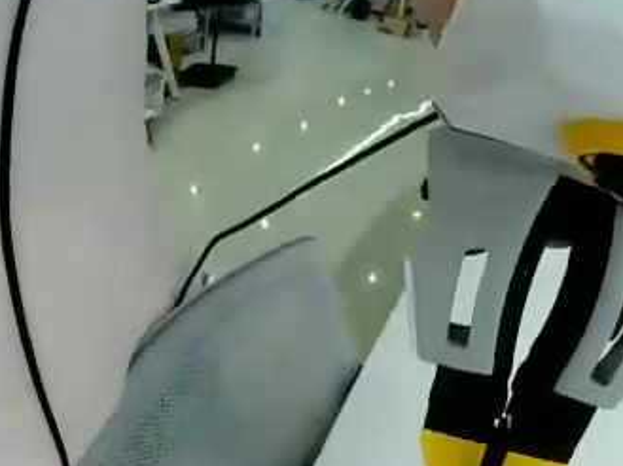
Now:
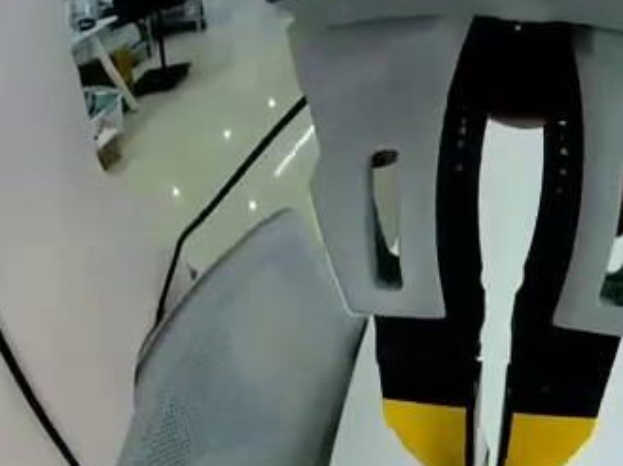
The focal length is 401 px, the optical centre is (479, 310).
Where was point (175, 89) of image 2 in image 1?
[217, 89]
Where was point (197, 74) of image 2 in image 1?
[242, 80]
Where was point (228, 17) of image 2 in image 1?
[282, 32]
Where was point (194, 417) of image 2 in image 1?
[179, 417]
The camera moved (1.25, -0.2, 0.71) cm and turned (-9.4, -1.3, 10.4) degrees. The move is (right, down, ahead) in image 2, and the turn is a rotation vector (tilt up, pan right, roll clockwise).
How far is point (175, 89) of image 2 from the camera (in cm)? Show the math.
Same point in image 1: (217, 89)
Lens distortion: too large to triangulate
Depth by eye: about 198.3 cm
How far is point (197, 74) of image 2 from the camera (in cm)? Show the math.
Same point in image 1: (242, 80)
Lens distortion: too large to triangulate
Depth by eye: about 212.8 cm
